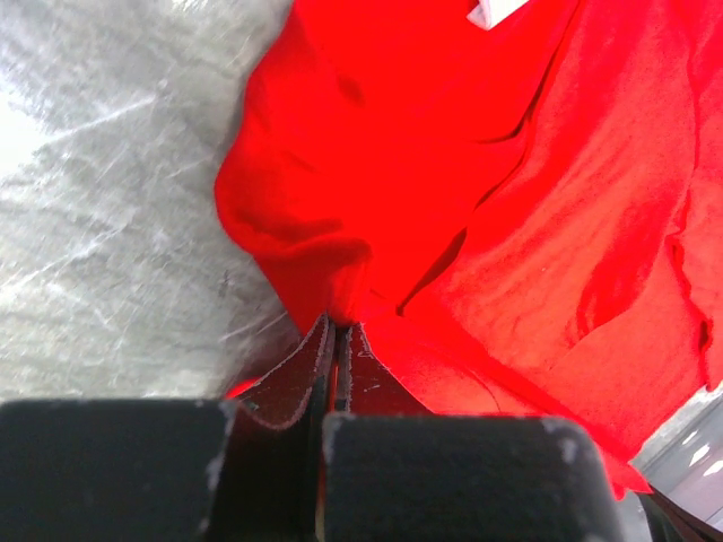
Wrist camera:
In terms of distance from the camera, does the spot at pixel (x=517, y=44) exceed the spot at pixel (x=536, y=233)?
No.

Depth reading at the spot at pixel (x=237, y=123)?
Approximately 15.2 cm.

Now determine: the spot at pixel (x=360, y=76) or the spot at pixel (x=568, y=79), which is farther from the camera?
The spot at pixel (x=568, y=79).

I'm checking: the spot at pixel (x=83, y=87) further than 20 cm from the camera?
No.

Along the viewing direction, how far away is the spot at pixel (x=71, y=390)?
Approximately 17.6 cm.

